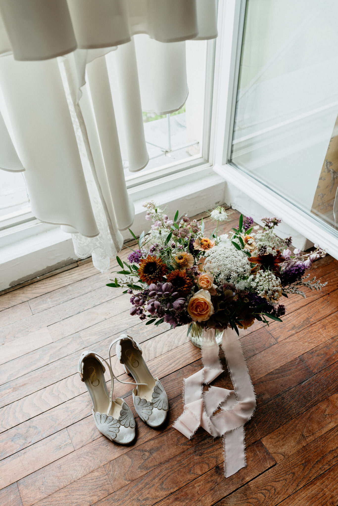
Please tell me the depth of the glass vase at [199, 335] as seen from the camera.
124.0 cm

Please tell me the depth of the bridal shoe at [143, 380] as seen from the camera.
119.4 cm

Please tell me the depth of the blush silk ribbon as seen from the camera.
116.9 cm

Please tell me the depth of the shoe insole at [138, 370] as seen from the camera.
120.1 cm

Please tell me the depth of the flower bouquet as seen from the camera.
105.6 cm

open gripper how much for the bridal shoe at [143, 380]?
6.6 cm

